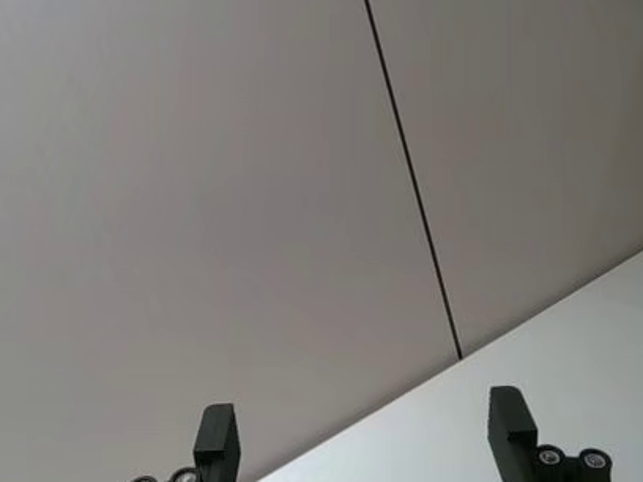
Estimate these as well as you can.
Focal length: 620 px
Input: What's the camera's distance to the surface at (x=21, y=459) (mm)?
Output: Around 440 mm.
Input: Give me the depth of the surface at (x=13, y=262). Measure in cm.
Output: The camera is 42 cm from the surface at (x=13, y=262).
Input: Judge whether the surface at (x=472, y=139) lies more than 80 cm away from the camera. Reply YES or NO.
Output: NO
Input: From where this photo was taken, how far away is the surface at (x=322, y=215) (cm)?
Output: The camera is 52 cm from the surface at (x=322, y=215).
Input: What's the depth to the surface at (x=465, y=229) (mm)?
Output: It's roughly 590 mm from the lens.
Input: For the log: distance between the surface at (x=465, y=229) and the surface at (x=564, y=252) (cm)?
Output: I'd say 14 cm.
